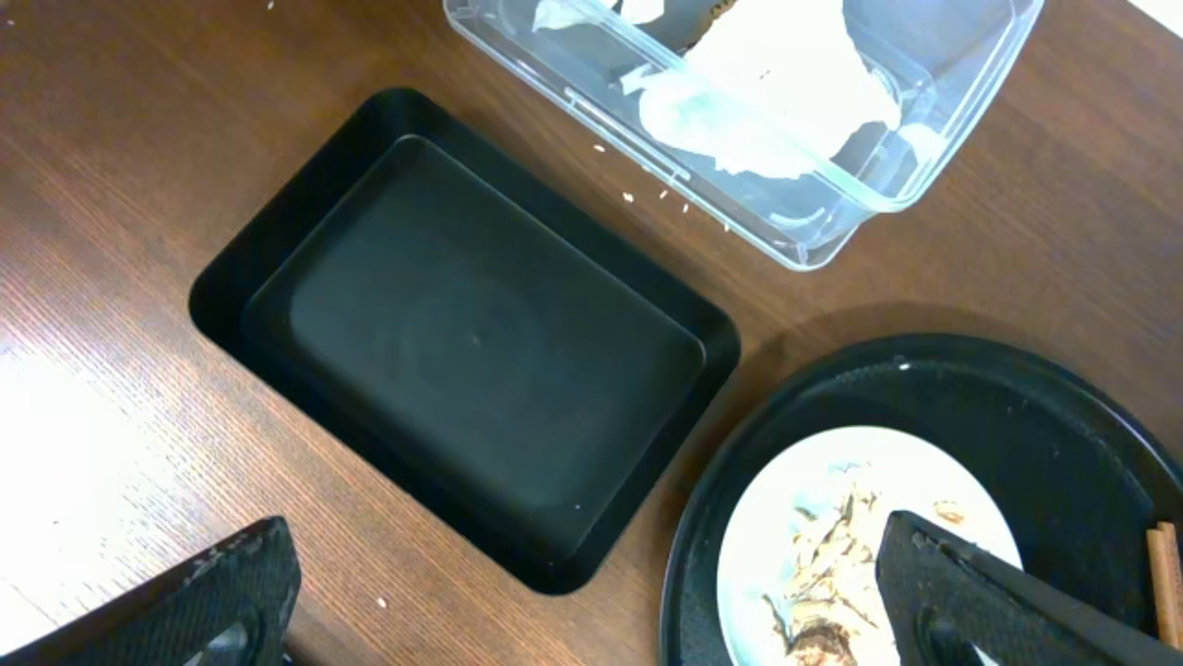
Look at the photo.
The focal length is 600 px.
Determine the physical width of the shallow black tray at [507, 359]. 19.8 cm.
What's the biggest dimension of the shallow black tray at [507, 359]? 27.8 cm.
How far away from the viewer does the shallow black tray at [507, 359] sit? 37.4 cm.
